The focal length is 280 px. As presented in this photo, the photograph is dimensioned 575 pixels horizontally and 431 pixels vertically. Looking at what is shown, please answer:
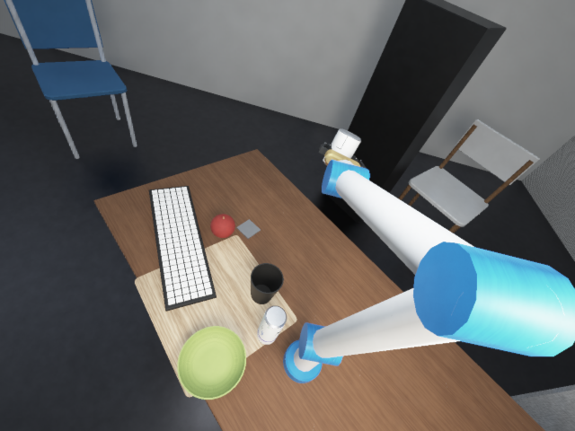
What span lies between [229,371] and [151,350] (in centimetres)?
85.6

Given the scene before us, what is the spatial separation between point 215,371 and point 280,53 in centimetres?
263.4

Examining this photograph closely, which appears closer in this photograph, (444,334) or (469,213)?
(444,334)

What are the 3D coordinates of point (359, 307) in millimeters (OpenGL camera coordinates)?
(222, -283, -853)

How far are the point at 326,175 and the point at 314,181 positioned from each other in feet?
5.834

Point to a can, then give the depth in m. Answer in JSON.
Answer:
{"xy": [271, 324], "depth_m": 0.624}

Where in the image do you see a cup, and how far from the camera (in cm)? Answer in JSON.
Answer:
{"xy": [265, 282], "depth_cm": 81.4}

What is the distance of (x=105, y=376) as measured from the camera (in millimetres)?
1202

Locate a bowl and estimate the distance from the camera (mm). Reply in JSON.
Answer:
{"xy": [211, 363], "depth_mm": 663}

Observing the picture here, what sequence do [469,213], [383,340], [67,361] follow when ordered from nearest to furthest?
[383,340]
[67,361]
[469,213]

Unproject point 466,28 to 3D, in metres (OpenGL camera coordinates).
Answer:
(0.780, 0.815, -1.207)

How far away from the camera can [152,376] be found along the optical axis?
48.79 inches

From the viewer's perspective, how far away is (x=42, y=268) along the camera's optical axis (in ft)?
4.683

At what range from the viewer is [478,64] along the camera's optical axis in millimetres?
1393

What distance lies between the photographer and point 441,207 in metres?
1.752

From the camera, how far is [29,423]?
1.060 metres

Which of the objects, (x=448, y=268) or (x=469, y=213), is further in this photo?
(x=469, y=213)

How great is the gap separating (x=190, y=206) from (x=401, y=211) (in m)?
0.759

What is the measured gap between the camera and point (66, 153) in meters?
1.947

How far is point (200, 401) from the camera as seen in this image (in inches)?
48.05

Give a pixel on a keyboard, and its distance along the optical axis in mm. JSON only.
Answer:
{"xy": [180, 249], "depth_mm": 822}
